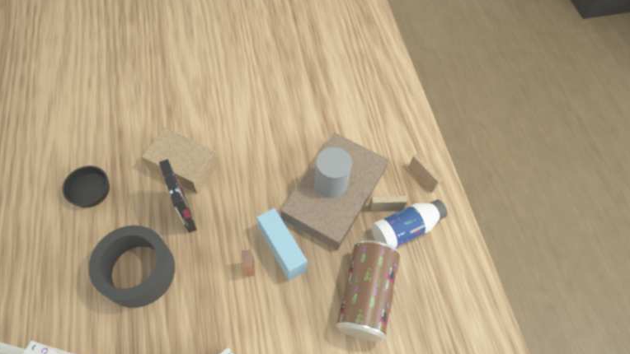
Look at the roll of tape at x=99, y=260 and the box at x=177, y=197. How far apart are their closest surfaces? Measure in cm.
4 cm.

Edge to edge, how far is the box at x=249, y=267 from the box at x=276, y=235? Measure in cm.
3 cm.

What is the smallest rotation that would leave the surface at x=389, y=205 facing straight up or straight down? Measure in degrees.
88°.

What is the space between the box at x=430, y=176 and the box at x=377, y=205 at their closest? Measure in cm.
5 cm.

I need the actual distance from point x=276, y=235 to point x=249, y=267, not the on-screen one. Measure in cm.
6 cm.

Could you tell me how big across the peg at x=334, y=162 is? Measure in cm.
5 cm.

